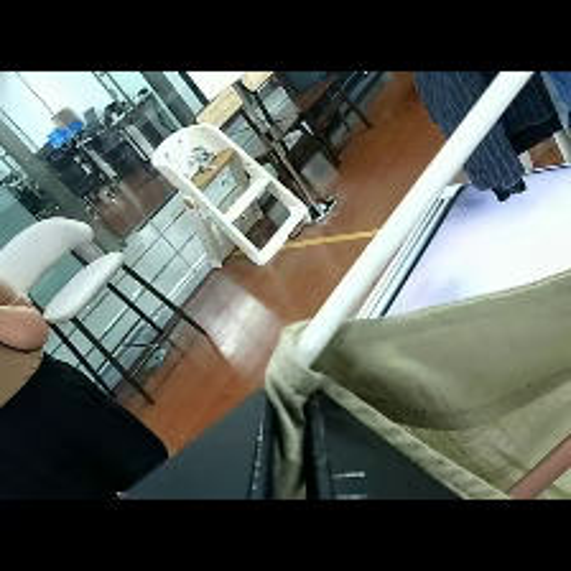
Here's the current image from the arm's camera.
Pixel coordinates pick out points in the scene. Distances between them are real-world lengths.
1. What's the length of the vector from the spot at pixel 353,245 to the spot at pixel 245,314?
About 0.72 m, straight-line.
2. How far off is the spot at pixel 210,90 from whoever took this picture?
About 3.29 m from the camera.
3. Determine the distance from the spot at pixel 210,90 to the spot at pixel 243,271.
They're about 1.19 m apart.
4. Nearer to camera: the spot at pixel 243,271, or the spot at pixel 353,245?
I'd say the spot at pixel 353,245.
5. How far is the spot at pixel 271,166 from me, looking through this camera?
About 4.20 m.
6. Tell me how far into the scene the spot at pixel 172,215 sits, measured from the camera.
Looks like 4.40 m.
